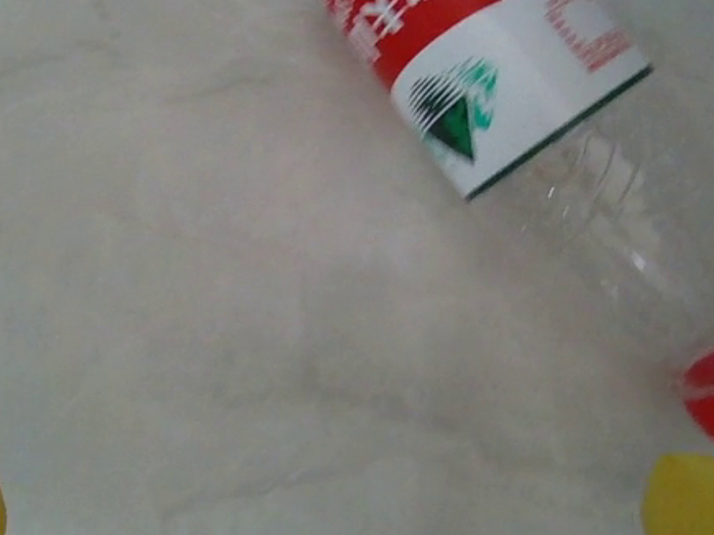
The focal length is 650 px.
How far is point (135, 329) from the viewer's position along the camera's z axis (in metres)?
0.224

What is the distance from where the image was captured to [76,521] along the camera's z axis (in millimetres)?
222

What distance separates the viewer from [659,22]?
23.0 centimetres

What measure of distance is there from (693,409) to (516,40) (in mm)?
118

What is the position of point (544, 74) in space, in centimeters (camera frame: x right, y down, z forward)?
(4.7, -4.9, 16.5)

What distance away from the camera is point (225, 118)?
22.7 cm

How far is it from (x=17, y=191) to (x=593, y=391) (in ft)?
0.706

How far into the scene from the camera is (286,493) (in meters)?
0.223

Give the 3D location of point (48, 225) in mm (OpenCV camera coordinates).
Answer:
(-112, -15, 225)

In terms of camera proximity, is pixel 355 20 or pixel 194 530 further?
pixel 194 530

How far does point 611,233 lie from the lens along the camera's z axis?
18.6 cm

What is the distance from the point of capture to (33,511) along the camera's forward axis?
22.2cm

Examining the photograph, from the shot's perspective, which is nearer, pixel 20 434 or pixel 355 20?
pixel 355 20

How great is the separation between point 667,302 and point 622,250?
0.070 ft

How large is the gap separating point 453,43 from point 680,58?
0.108 m

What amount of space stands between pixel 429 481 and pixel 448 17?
5.88 inches

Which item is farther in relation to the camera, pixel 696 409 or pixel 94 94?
pixel 94 94

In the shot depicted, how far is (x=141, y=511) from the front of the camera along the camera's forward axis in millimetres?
222

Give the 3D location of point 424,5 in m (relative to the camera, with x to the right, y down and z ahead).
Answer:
(0.018, -0.069, 0.170)

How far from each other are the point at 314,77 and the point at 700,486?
0.596 feet

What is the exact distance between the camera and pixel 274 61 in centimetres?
22.8
